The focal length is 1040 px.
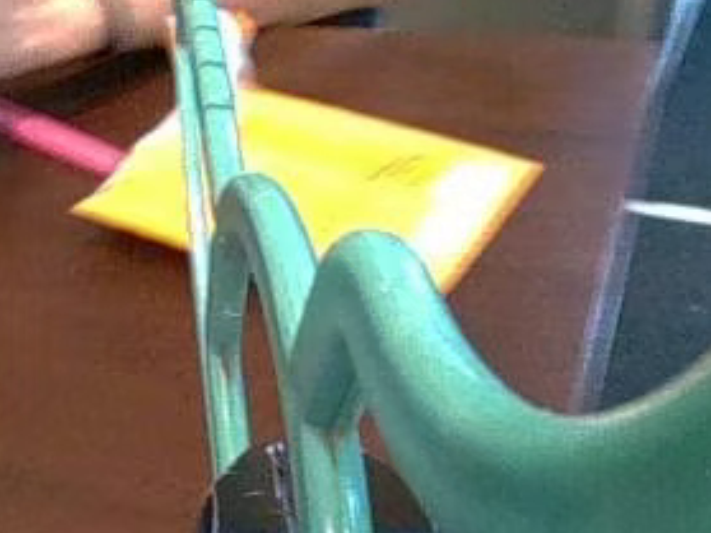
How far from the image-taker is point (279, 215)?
0.291 feet

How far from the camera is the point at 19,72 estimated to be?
478 mm

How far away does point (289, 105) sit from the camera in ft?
1.506

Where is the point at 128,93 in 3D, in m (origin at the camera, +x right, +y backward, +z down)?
(-0.113, -0.511, -0.086)

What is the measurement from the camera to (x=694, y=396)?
49 mm

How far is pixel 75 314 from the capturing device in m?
0.357

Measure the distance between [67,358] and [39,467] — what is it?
0.171 ft

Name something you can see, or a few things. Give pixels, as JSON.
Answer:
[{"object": "green hanger", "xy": [225, 233]}]

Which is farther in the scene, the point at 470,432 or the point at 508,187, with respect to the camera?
the point at 508,187

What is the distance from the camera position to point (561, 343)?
34.3 centimetres

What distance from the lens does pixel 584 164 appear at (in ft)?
1.436

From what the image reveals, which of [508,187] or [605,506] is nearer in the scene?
[605,506]

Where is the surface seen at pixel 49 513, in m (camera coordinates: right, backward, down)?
(-0.085, -0.279, 0.069)

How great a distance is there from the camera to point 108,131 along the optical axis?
1.573 ft

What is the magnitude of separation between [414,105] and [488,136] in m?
0.043

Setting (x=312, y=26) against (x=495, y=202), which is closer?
(x=495, y=202)

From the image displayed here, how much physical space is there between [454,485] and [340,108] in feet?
1.450
